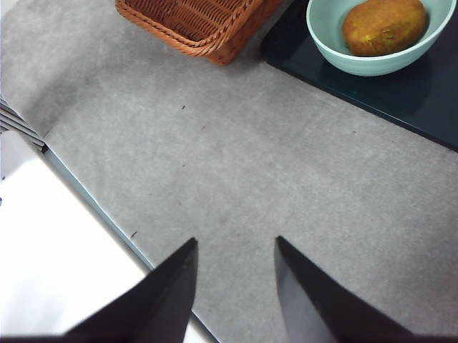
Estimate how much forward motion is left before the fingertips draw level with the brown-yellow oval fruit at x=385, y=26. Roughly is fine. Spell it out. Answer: Twenty-one centimetres
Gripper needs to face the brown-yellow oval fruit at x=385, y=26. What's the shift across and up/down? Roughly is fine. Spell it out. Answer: Thirteen centimetres right, then nine centimetres up
